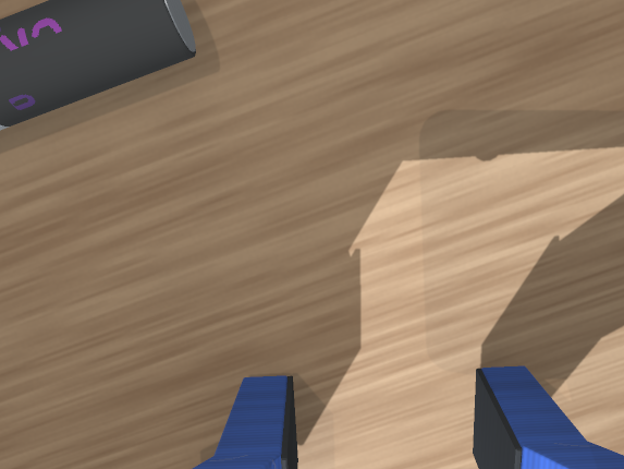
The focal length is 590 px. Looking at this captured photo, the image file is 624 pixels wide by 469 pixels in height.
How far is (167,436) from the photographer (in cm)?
11.5

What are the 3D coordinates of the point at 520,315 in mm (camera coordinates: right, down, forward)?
(38, 15, 109)

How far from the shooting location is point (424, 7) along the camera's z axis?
0.309ft

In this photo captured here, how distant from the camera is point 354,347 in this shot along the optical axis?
0.362ft

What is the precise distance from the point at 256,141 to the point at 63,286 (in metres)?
0.044

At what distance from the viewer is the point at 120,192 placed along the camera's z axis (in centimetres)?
10.2

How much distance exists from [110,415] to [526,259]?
0.083 meters

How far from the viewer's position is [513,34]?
3.76 inches

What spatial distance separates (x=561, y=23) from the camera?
9.5 cm

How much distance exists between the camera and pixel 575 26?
0.095 meters

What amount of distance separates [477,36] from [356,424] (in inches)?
2.91

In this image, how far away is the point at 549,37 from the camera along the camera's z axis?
3.77 inches

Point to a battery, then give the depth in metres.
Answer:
(75,48), 0.082 metres

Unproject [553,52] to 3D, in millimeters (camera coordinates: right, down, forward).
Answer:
(40, -30, 96)
